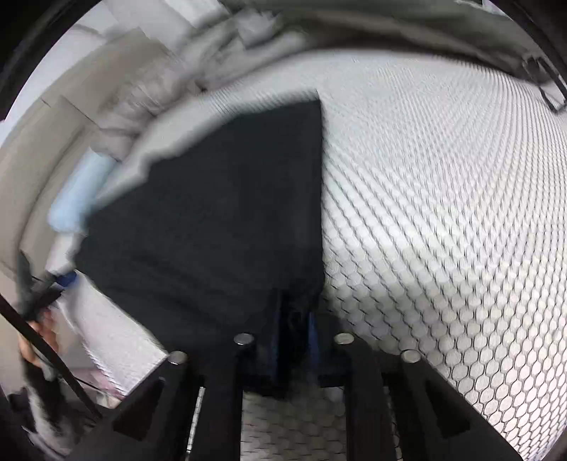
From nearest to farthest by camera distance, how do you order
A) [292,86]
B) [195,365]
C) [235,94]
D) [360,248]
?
[195,365], [360,248], [292,86], [235,94]

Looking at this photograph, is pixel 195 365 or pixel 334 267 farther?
pixel 334 267

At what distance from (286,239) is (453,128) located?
0.20m

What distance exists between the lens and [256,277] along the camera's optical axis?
5.97 inches

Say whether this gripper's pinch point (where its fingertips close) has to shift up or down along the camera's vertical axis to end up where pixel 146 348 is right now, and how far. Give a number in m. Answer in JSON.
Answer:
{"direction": "down", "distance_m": 0.071}

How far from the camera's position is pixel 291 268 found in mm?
148

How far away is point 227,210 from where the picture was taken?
194 mm

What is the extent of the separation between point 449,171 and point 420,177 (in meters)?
0.03

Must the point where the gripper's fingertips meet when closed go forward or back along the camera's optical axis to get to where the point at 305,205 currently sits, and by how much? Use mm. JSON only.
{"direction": "forward", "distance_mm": 40}

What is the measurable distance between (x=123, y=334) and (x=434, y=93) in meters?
0.49

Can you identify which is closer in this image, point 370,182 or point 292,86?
point 370,182

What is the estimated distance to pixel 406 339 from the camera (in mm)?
99

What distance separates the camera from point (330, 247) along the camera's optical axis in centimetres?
14.8

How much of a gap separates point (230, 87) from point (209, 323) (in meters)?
0.68

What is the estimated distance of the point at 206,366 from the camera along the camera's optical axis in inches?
2.36

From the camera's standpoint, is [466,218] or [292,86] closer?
[466,218]

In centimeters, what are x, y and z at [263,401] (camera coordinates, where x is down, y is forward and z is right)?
(10.3, 10.7, -1.7)

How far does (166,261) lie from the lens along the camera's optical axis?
0.599 ft

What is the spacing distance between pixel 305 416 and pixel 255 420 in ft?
0.11

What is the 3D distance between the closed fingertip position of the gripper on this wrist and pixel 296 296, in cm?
0.7

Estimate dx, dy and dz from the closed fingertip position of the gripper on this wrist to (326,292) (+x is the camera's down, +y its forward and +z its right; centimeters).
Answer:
(-0.2, 0.4, 2.3)

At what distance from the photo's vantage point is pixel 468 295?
93 millimetres

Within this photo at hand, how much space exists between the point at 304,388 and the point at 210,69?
0.81m

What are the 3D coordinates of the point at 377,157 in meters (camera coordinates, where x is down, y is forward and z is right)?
(-0.071, 0.172, 0.078)

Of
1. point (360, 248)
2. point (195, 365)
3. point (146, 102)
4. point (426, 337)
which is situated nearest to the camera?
point (195, 365)

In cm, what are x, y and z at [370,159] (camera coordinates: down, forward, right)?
(-7.0, 17.4, 7.1)

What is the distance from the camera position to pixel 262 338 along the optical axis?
79mm
